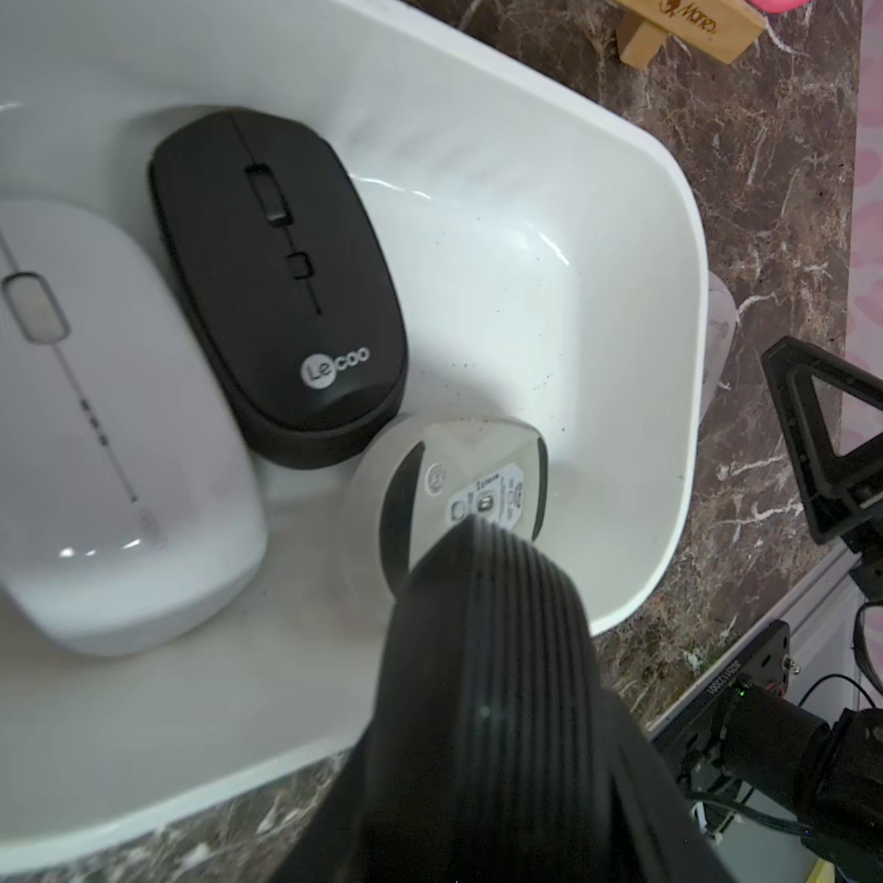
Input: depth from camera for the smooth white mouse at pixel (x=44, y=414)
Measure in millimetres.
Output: 115 mm from the camera.
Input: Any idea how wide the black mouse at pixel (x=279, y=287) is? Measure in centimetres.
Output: Close to 5.7 cm.
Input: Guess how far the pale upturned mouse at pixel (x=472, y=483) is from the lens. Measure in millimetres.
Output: Somewhere near 169 mm.
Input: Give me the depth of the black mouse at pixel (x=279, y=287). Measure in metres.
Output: Roughly 0.144 m.
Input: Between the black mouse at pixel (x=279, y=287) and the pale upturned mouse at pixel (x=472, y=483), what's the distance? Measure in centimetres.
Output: Roughly 8.0 cm in a straight line.
